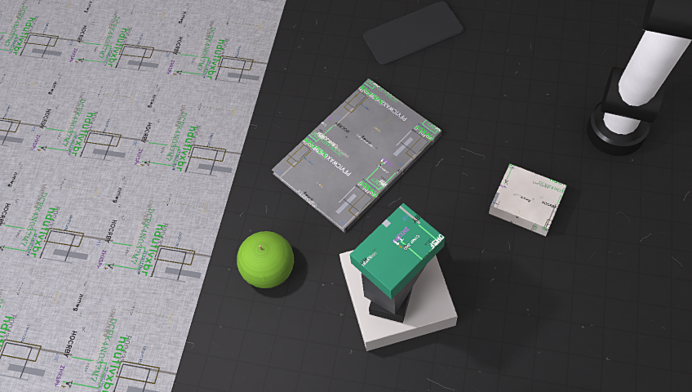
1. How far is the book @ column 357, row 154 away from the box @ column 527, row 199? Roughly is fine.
~10 inches
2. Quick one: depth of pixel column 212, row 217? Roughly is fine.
~74 inches
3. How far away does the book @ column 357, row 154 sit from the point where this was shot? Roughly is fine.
~44 inches
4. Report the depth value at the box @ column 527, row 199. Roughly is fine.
~42 inches
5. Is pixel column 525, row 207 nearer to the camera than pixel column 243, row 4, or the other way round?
pixel column 525, row 207
